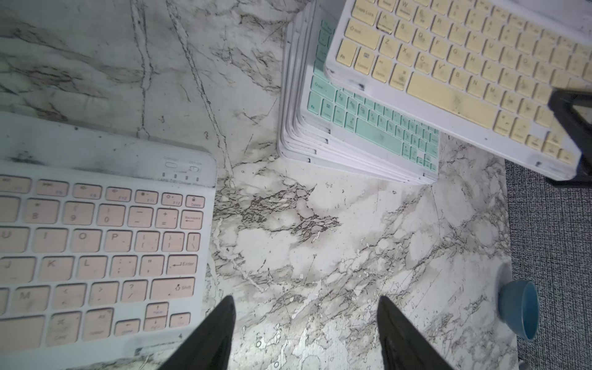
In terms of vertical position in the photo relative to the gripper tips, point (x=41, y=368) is further down.
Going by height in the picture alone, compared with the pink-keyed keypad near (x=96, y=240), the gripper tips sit lower.
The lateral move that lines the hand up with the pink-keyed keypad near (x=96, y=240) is 5.5 in left.
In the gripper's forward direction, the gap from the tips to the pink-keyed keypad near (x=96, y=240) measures 1.9 in.
